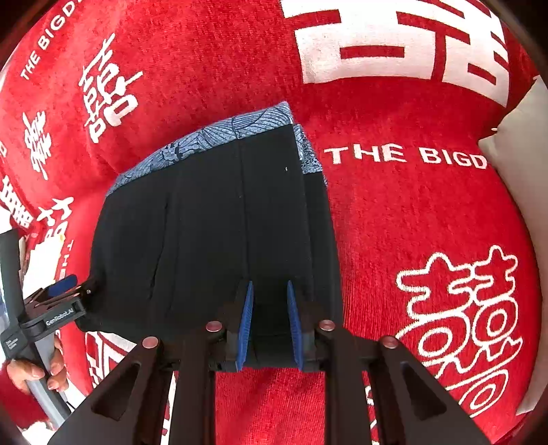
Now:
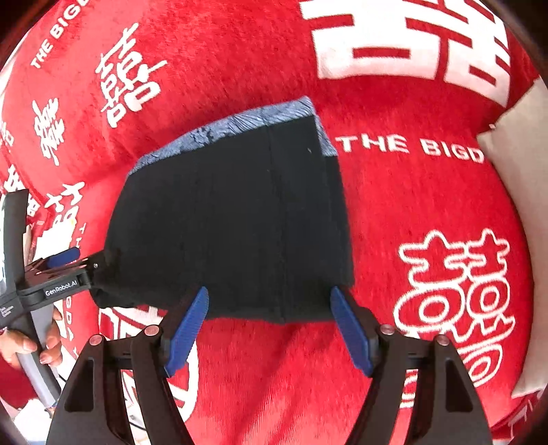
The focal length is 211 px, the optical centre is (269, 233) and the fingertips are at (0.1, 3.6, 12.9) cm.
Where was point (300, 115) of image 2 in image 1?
[275, 125]
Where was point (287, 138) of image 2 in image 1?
[260, 153]
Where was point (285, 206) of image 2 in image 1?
[248, 235]
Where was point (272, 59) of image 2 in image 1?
[251, 64]
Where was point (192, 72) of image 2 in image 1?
[168, 83]
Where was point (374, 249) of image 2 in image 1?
[367, 277]
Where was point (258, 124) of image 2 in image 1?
[229, 138]
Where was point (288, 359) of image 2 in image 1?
[269, 398]
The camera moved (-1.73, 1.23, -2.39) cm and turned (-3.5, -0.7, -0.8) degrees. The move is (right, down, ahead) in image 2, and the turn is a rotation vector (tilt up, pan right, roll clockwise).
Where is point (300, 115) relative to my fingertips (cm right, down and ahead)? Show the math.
Match in image 1: (275, 125)
Lens distortion: too large to triangulate
Depth by eye ≈ 16.1 cm
Right of the camera ≈ 2.7 cm
Down from the camera ≈ -10.2 cm
From the fingertips = (right, down, depth) - fingertips = (2.7, -10.2, 16.1) - (0.1, 3.6, 12.9) = (2.6, -13.8, 3.2) cm
Is that point where the fingertips would close? no
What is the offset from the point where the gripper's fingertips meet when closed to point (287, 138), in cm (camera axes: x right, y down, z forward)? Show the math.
Match in image 1: (260, 153)
Lens distortion: small
Without the rotation = (260, 153) rotated by (3.5, 0.7, 0.8) degrees = (264, 138)
Shift in x = 264 - 287 = -23 px
Pixels from centre = 264 - 269 = -5 px
Depth = (focal length * move right - pixels from centre * move ahead) / shift = (211 * (-1.73) - (-5) * (-2.39)) / (-23) = (-365.03 - 11.95) / (-23) = -376.98 / (-23) = 16.4 cm
Right of the camera ≈ 1.5 cm
Down from the camera ≈ -8.0 cm
From the fingertips = (right, down, depth) - fingertips = (1.5, -8.0, 16.4) - (0.1, 3.6, 12.9) = (1.4, -11.6, 3.5) cm
Is that point where the fingertips would close? no
